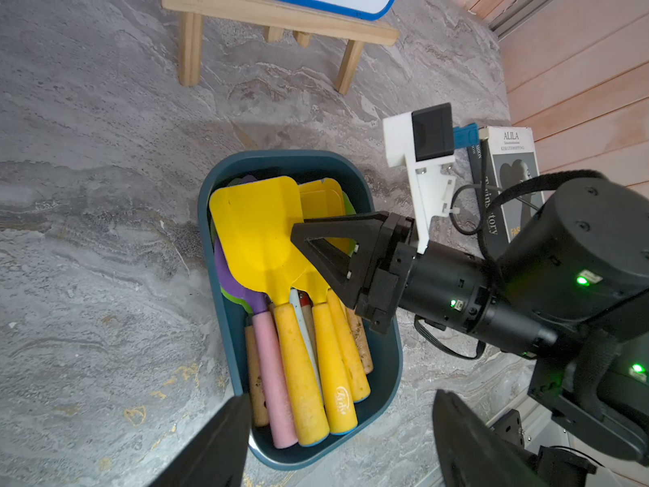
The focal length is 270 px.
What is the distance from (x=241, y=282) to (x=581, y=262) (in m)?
0.218

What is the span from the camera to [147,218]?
0.796 feet

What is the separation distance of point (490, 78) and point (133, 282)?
2.258 feet

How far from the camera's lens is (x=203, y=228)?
0.658ft

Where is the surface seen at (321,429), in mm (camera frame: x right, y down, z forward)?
(-2, 137, 213)

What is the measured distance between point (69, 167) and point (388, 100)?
0.365 m

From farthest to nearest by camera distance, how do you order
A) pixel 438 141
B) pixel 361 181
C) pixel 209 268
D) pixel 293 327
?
1. pixel 361 181
2. pixel 293 327
3. pixel 209 268
4. pixel 438 141

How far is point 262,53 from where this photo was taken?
0.309 meters

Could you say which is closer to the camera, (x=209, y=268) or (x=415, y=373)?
(x=209, y=268)

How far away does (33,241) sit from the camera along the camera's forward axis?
209mm

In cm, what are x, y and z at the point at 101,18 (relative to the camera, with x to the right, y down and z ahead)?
(-18.4, -17.5, 24.3)

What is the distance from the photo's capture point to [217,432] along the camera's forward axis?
0.245ft

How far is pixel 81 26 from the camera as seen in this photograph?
0.775ft

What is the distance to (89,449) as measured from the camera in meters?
0.209

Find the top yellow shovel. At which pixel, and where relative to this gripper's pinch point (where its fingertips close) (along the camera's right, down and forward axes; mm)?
(255, 227), offset (-62, -64, 132)

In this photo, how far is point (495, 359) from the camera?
460mm

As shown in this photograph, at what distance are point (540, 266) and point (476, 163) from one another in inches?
15.50

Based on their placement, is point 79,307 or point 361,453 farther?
point 361,453
